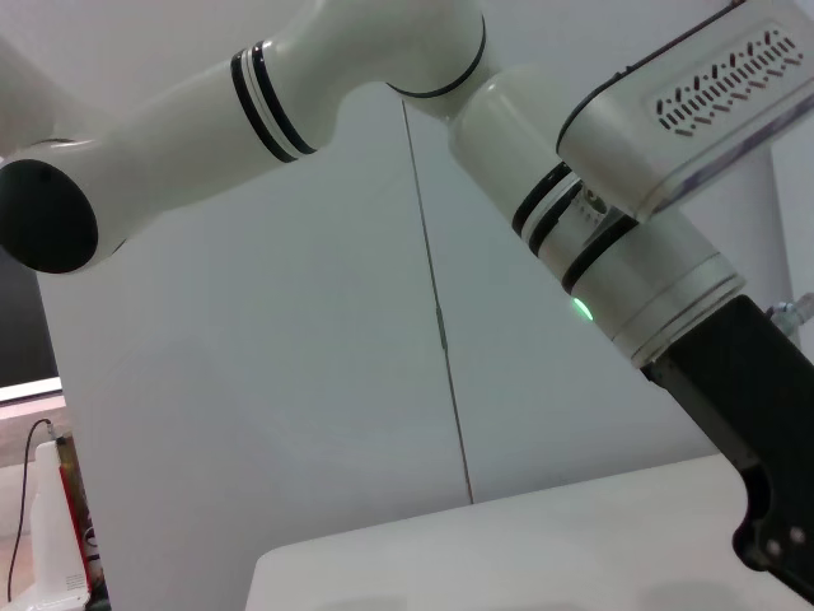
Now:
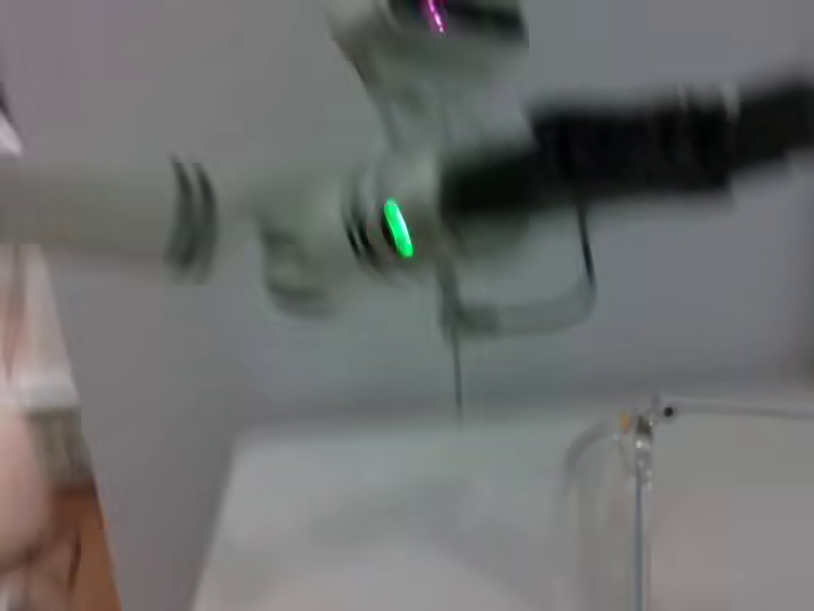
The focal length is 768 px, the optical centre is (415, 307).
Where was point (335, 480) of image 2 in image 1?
[367, 590]
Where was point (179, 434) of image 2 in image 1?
[207, 592]
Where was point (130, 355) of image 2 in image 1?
[158, 511]
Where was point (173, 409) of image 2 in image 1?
[201, 564]
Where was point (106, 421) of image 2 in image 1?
[134, 586]
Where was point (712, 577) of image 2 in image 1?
out of view
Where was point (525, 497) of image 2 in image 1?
[558, 577]
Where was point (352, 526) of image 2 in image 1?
out of view
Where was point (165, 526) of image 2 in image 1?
out of view
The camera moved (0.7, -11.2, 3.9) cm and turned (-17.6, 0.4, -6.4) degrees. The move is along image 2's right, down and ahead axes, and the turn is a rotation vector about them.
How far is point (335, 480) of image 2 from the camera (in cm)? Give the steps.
Same point in image 1: (367, 590)
Lens distortion: small
Corrected for the turn = (367, 590) rotated by (17.6, -0.4, 6.4) degrees = (348, 336)
Shift in y = 336 - 480 = -144 px
Pixels from centre = 336 - 307 = 29 px
Depth = (focal length * move down - pixels from centre * move ahead) / shift = (768 * (-11.2) - 29 * 3.9) / (-144) = (-8601.6 - 113.1) / (-144) = -8714.7 / (-144) = 60.5 cm
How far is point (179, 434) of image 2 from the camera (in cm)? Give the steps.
Same point in image 1: (207, 592)
Lens distortion: small
Corrected for the turn = (207, 592) rotated by (17.6, -0.4, 6.4) degrees = (197, 321)
Shift in y = 321 - 434 = -113 px
Pixels from centre = 321 - 307 = 14 px
Depth = (focal length * move down - pixels from centre * move ahead) / shift = (768 * (-11.2) - 14 * 3.9) / (-113) = (-8601.6 - 54.6) / (-113) = -8656.2 / (-113) = 76.6 cm
